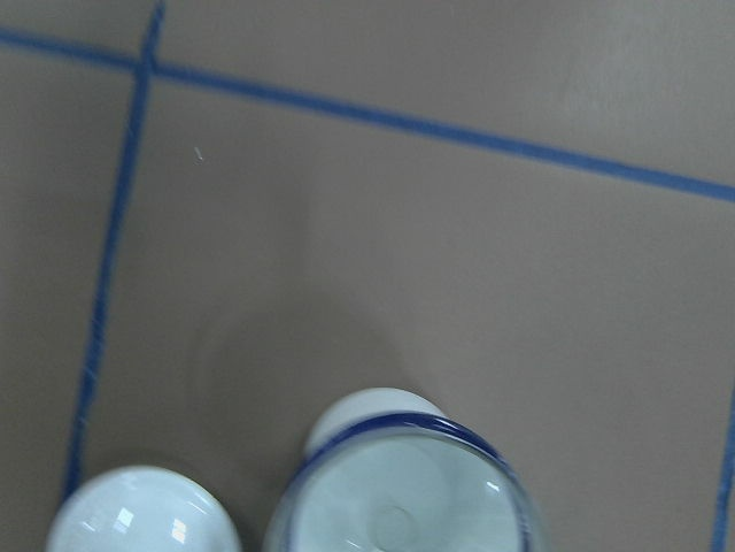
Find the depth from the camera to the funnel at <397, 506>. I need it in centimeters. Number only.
23.3
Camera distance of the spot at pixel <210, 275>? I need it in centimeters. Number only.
31.9
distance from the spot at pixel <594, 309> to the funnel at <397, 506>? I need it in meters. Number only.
0.177
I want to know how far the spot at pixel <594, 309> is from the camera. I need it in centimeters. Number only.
32.8
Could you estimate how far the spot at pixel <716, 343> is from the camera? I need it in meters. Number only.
0.331
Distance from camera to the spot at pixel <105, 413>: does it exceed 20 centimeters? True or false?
True
